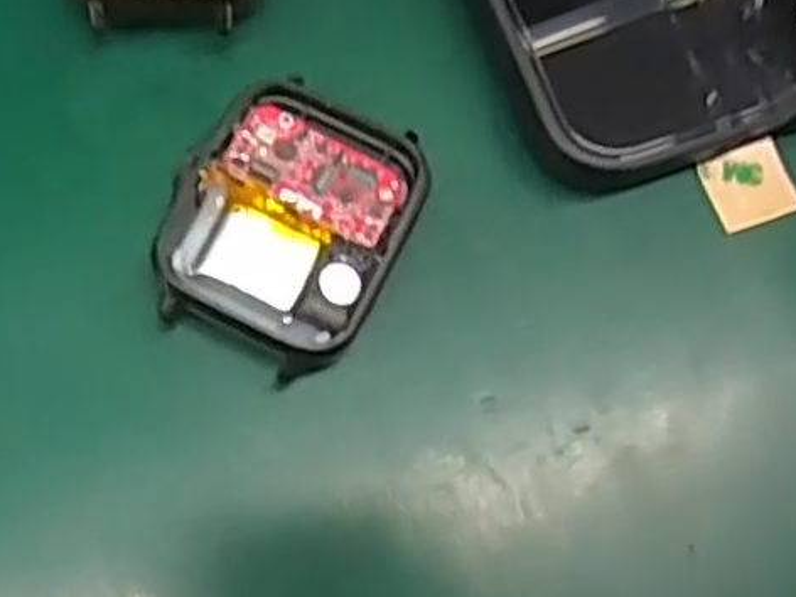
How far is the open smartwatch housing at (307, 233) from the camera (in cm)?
18.5
